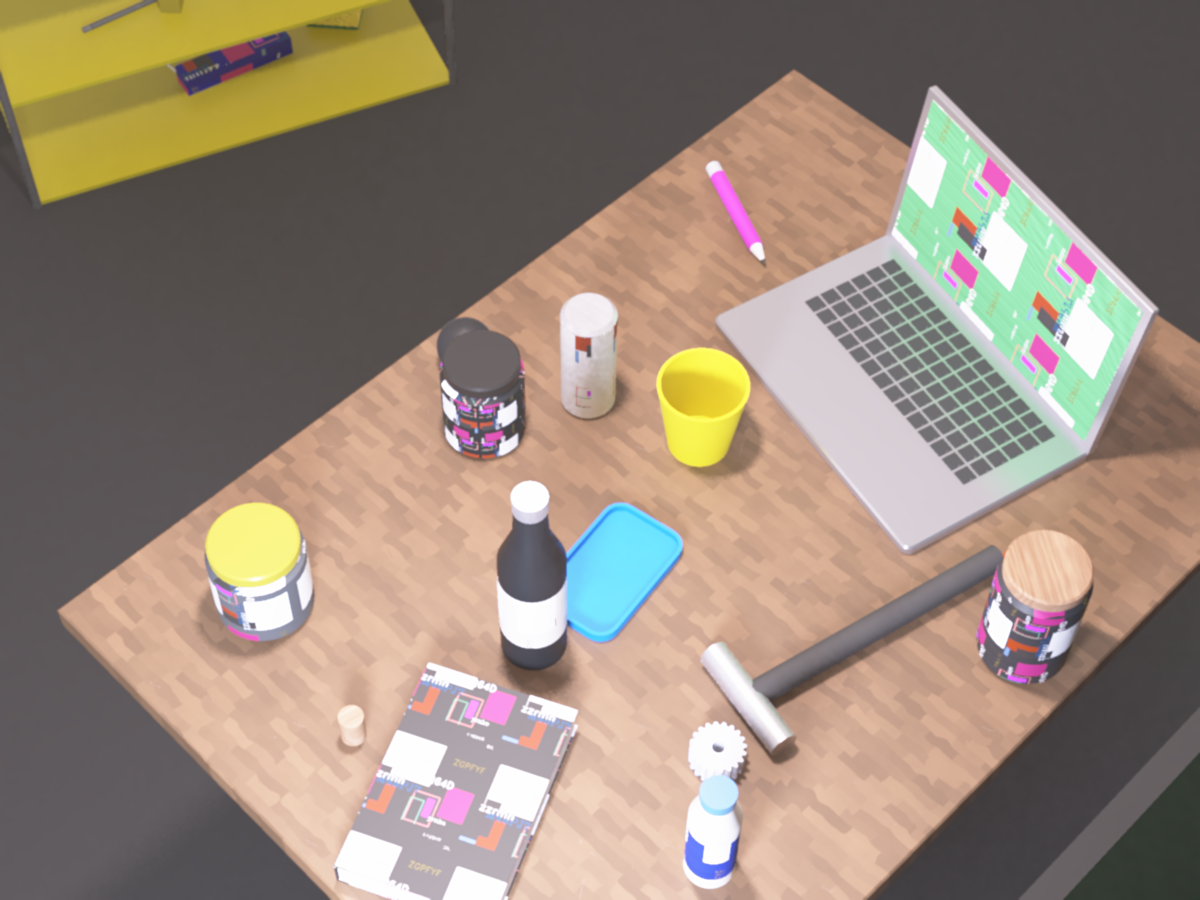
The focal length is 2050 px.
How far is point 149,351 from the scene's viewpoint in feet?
9.635

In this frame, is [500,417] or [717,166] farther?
[717,166]

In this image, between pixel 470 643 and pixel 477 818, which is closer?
pixel 477 818

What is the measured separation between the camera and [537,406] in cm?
200.8

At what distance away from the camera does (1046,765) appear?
2568mm

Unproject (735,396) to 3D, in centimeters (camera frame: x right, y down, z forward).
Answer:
(12.9, -5.1, 194.9)

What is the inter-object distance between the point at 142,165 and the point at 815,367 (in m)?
1.483

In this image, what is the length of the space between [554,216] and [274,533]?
1387 millimetres

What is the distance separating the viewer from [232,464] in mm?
2823

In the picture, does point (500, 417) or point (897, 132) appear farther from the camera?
point (897, 132)

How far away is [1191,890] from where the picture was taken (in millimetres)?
2004

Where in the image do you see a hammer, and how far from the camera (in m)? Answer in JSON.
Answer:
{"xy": [834, 649], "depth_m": 1.823}

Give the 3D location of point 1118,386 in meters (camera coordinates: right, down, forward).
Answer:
(0.478, -0.059, 1.892)

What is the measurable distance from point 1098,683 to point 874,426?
0.820 m

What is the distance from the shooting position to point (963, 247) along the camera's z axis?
202.1 cm

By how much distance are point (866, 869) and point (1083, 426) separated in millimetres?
501

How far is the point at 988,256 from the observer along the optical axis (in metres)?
1.991

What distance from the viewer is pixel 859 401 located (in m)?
2.001

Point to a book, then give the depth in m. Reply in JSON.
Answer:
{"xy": [457, 792], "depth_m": 1.733}
